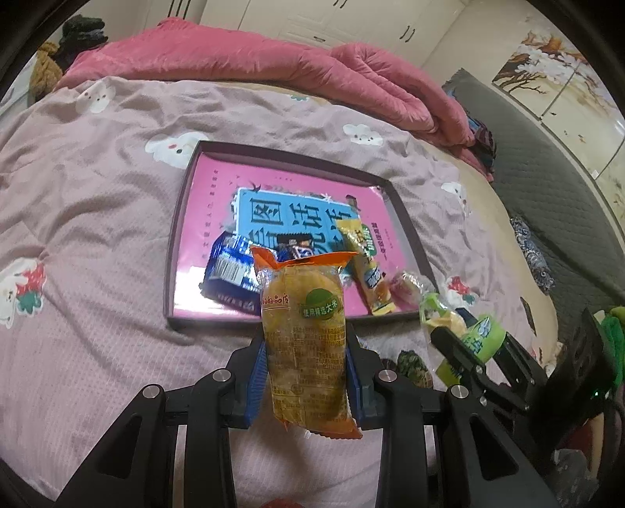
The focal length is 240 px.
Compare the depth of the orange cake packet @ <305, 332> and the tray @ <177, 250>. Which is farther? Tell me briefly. Looks like the tray.
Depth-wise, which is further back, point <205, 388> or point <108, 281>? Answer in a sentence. It's point <108, 281>.
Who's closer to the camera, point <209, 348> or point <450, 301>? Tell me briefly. point <209, 348>
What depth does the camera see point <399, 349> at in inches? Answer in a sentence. The camera is 10 inches from point <399, 349>.
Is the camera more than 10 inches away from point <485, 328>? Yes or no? No.
